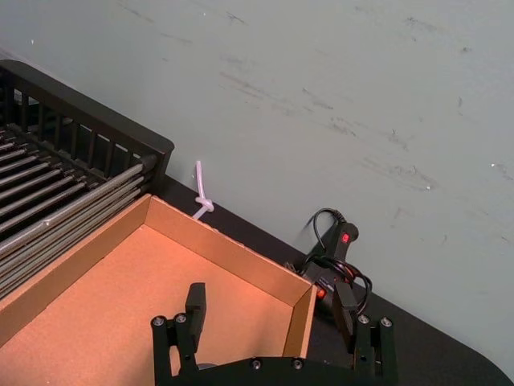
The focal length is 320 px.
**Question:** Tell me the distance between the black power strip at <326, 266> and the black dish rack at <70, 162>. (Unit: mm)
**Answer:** Somewhere around 312mm.

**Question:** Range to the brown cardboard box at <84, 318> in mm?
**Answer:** 243mm, roughly.

